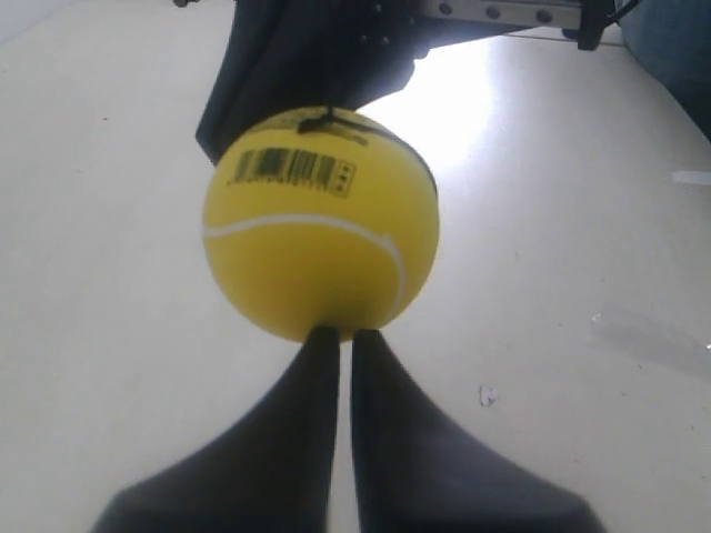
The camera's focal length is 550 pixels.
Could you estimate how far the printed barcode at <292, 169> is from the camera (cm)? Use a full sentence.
The printed barcode at <292, 169> appears at a camera distance of 12.3 centimetres.
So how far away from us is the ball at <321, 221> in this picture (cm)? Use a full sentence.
Seen from the camera, the ball at <321, 221> lies at a depth of 12.1 centimetres.
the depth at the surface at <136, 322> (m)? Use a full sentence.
The depth of the surface at <136, 322> is 0.299 metres.
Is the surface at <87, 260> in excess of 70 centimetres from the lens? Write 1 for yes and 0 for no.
0
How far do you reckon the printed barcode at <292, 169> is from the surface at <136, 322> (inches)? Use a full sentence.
distance from the printed barcode at <292, 169> to the surface at <136, 322> is roughly 8.4 inches
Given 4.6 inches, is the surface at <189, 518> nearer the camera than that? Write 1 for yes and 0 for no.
1
